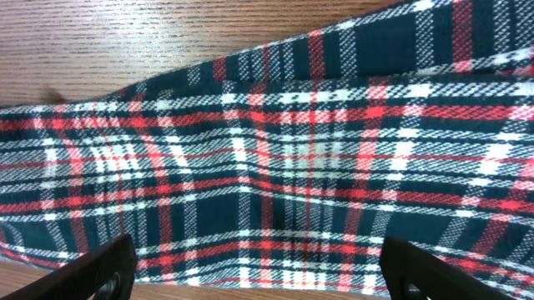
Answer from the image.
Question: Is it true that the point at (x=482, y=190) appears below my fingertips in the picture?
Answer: No.

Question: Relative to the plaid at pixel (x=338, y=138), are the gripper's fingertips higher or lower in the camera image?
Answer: Lower.

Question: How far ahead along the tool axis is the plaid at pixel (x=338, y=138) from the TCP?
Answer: 0.043 metres.

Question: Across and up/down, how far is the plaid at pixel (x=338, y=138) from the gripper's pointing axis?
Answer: 0.034 metres to the right and 0.024 metres up.

